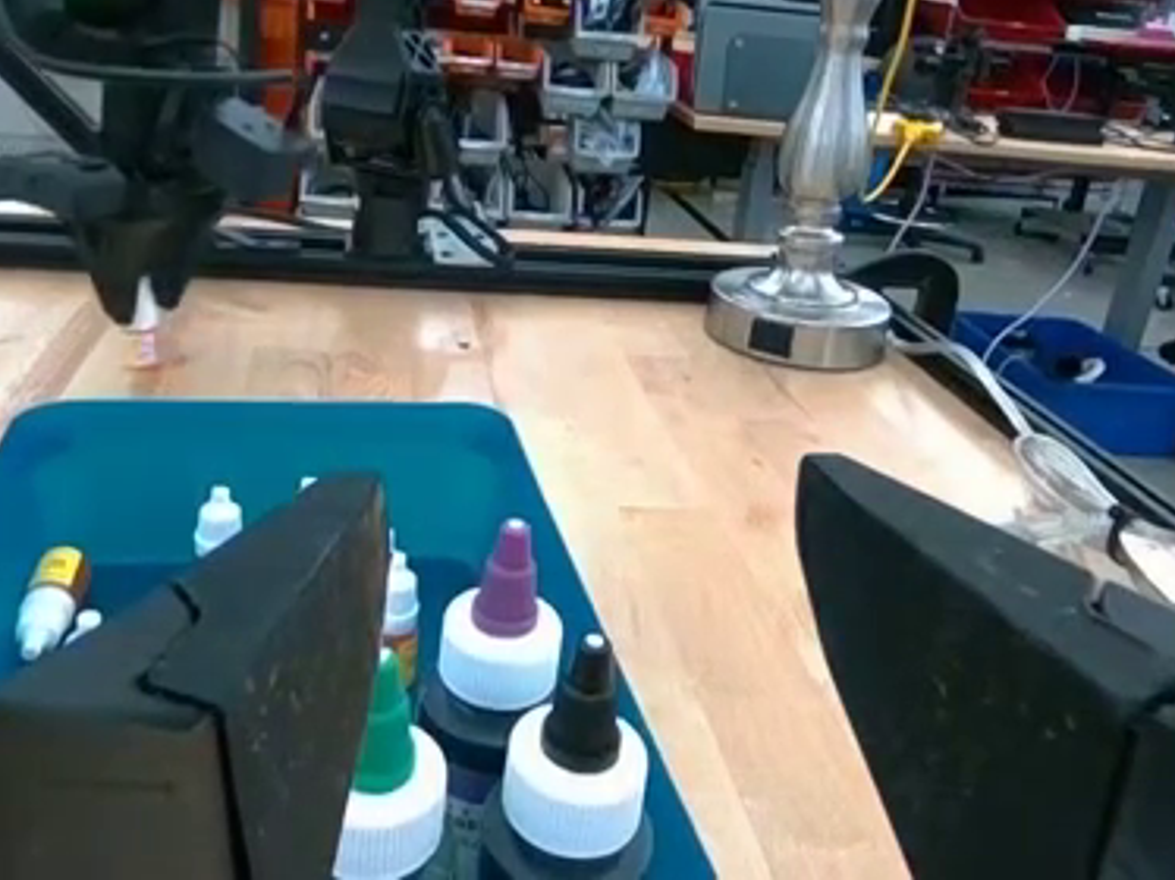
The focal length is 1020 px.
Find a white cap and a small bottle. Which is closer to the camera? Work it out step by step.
White cap: pixel (573, 812), depth ≈ 18.8 cm
Small bottle: pixel (58, 592), depth ≈ 35.4 cm
Depths: 18.8 < 35.4
Closer to the camera: white cap
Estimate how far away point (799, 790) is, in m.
0.32
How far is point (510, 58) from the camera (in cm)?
226.1
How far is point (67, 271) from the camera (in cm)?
74.0
